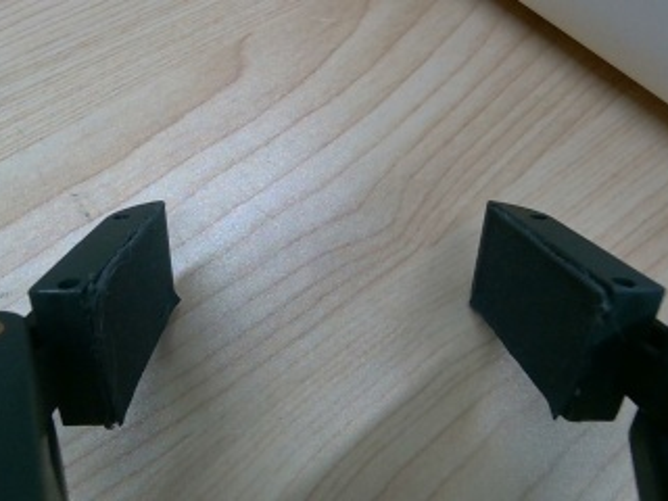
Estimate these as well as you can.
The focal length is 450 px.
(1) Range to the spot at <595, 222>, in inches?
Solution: Depth: 4.7 inches.
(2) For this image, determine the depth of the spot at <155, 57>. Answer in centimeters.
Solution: I'd say 13.0 centimeters.
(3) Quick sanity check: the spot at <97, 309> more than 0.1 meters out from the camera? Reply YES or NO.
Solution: NO
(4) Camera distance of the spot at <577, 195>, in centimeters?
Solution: I'd estimate 12.3 centimeters.
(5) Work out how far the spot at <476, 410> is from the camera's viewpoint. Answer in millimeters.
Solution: I'd estimate 97 millimeters.
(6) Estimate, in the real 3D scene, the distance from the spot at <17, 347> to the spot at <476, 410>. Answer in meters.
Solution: Roughly 0.085 meters in a straight line.
